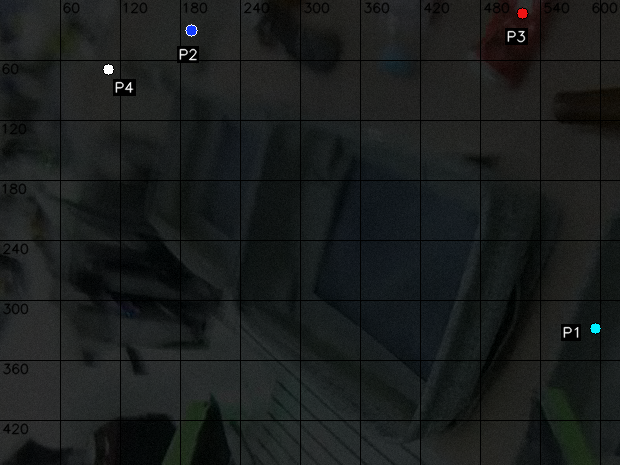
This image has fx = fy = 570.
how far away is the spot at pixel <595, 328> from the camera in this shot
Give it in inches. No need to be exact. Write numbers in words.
thirteen inches

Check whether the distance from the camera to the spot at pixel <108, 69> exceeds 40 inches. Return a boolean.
true

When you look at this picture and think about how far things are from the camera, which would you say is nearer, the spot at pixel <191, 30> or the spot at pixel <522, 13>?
the spot at pixel <522, 13>

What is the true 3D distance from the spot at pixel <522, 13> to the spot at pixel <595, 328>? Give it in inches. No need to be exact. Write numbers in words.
eleven inches

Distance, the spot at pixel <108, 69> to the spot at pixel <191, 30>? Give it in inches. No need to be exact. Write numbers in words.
twenty-two inches

